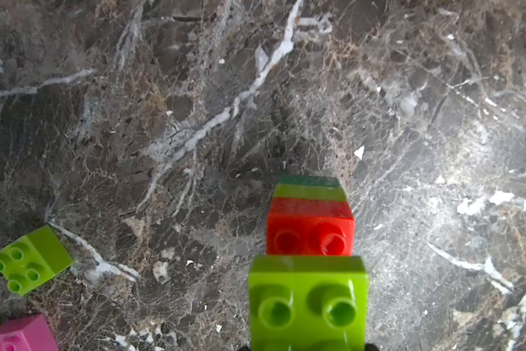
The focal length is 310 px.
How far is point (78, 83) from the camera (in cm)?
19.5
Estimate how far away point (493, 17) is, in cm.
18.1
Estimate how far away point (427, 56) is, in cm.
18.7
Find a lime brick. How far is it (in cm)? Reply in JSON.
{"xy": [31, 260], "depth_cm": 20.1}
